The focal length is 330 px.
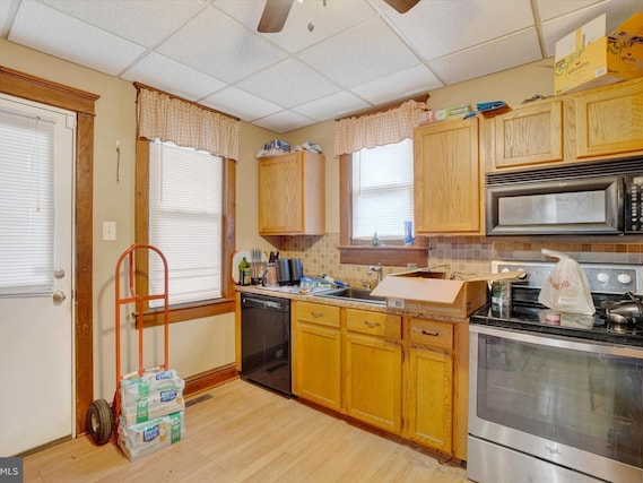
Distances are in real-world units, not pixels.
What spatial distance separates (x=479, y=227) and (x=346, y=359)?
1273 millimetres

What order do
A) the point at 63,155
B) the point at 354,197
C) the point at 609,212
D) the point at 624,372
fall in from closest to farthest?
the point at 624,372 < the point at 609,212 < the point at 63,155 < the point at 354,197

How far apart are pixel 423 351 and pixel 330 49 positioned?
194 cm

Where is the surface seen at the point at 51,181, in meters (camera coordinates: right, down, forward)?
(-1.75, -0.39, 2.06)

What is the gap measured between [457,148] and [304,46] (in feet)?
3.84

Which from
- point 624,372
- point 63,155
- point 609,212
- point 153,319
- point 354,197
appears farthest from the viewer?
point 354,197

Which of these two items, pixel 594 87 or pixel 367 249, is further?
pixel 367 249

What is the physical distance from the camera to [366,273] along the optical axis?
301cm

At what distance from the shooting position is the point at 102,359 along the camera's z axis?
7.48 feet

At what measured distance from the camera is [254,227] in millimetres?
3419

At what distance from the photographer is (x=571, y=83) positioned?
1.84 meters

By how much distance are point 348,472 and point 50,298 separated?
2130mm

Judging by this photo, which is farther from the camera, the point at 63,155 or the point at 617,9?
the point at 63,155

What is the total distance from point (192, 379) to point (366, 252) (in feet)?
6.14

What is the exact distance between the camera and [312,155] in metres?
3.15

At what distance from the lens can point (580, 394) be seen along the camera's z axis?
1.60 metres

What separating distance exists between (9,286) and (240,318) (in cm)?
170

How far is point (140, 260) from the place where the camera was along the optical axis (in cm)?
248

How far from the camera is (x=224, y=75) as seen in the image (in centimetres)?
233

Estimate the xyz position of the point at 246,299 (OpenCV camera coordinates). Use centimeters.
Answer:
(-70, 53, 304)

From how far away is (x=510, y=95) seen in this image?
235 cm

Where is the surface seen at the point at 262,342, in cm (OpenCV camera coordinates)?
(-52, 89, 289)
